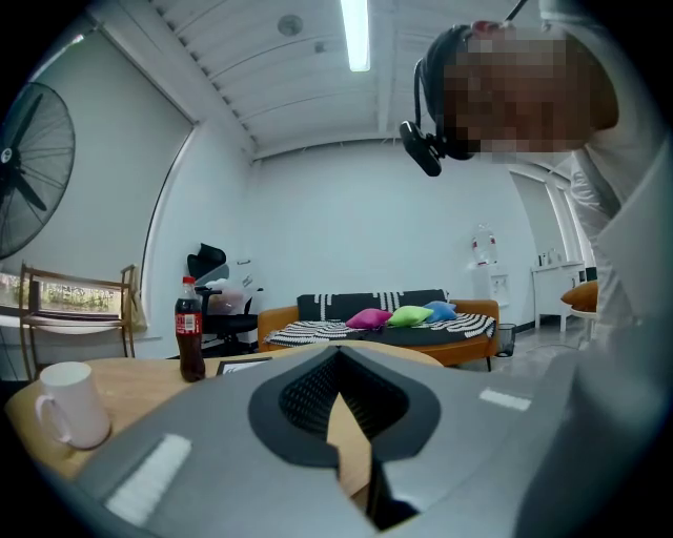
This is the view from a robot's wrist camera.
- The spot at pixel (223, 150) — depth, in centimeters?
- Maybe 145.8 cm.
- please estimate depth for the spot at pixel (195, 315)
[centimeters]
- 27.9 cm or so.
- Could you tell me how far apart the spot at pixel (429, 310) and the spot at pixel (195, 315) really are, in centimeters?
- About 130.8 cm.
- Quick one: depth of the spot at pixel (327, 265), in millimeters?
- The spot at pixel (327, 265) sits about 1732 mm away.
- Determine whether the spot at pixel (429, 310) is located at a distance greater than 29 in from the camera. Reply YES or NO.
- YES
